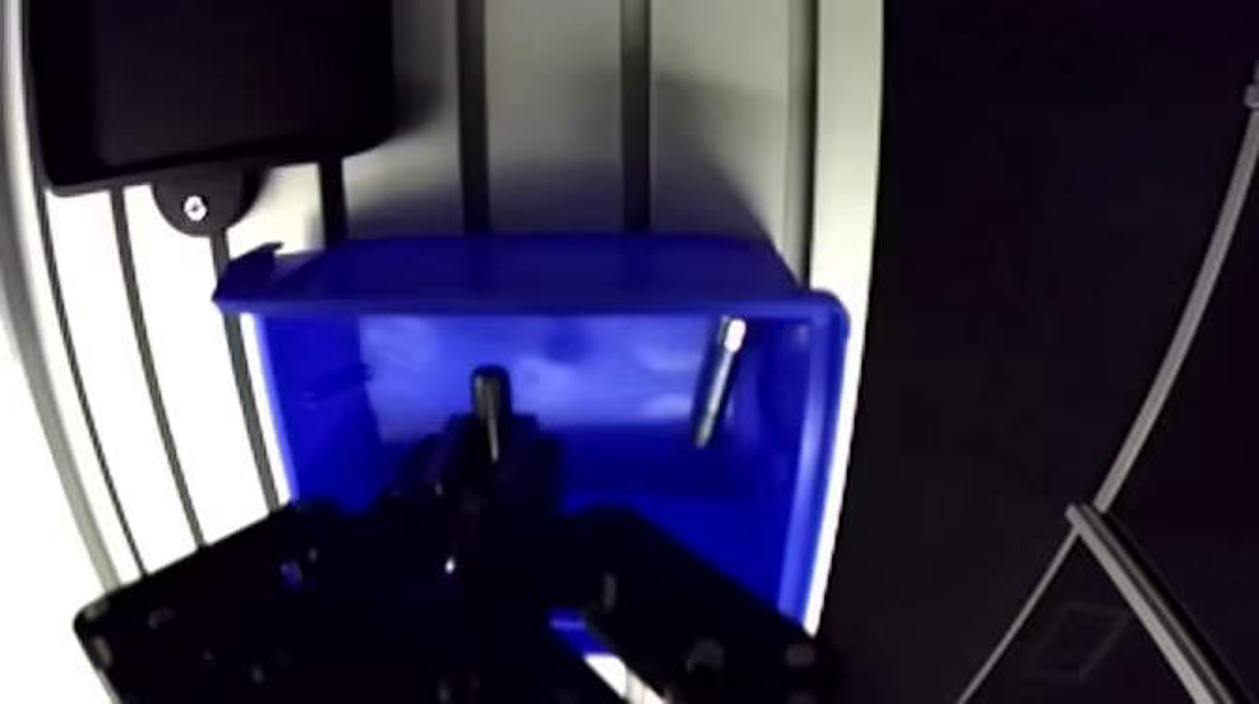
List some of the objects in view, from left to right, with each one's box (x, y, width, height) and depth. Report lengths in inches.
- black plastic tray: [26, 0, 367, 193]; 7.9 in
- blue plastic bin: [215, 236, 632, 382]; 9.3 in

